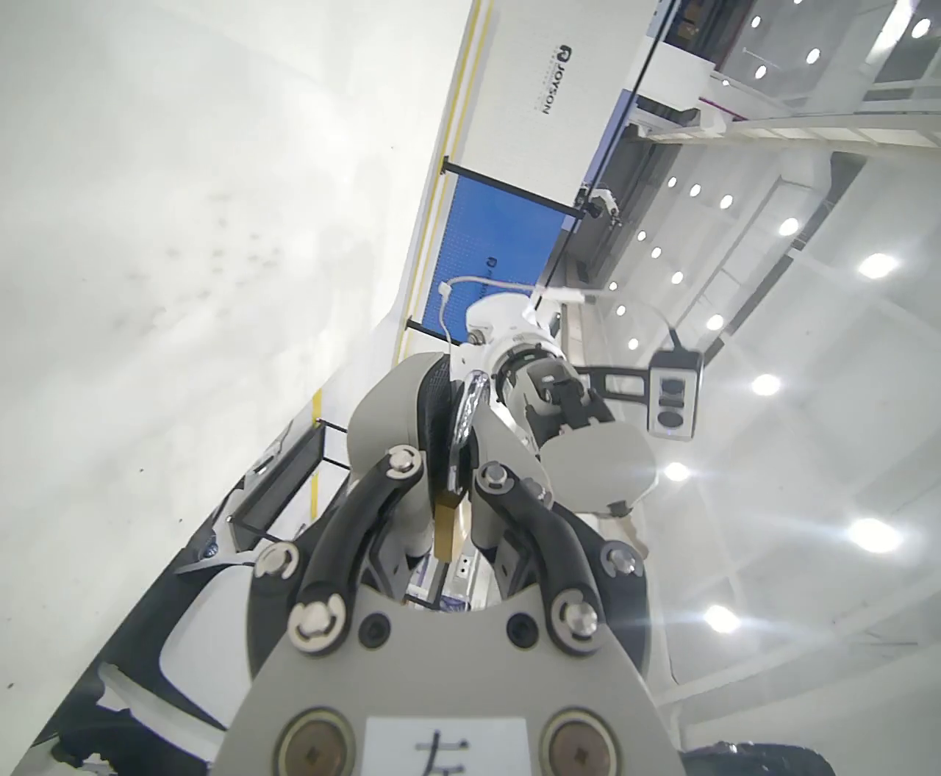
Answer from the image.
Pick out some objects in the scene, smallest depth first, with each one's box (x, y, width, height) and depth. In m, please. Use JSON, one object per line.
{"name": "white partition panel", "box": [454, 0, 202, 204], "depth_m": 2.188}
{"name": "blue partition panel", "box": [422, 177, 143, 163], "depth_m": 2.820}

